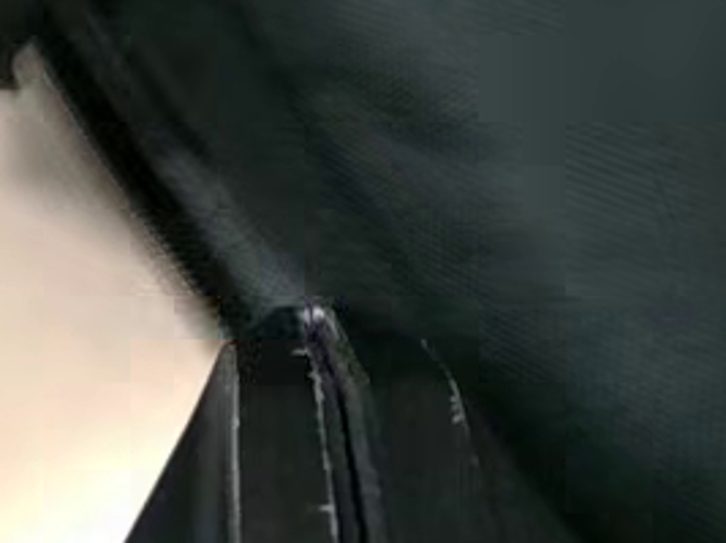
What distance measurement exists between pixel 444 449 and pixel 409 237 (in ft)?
0.081

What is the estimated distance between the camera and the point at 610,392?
90 millimetres

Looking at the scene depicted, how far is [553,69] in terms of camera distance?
0.100 meters

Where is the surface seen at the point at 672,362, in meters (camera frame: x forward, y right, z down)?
(0.090, 0.024, 0.007)

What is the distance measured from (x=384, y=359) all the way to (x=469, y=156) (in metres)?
0.024

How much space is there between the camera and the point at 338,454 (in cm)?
7.1

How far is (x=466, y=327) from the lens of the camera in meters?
0.088

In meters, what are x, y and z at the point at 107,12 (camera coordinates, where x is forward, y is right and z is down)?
(0.108, -0.027, -0.027)

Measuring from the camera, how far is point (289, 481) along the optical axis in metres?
0.069

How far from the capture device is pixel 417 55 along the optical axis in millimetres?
97

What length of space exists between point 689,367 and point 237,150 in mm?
44

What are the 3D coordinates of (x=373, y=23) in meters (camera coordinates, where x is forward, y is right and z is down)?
(0.098, 0.001, -0.023)

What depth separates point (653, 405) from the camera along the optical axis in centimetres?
8.9

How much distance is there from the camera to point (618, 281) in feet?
0.301

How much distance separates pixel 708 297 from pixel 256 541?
0.155ft

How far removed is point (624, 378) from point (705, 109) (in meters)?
0.029

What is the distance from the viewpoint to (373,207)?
0.095 m
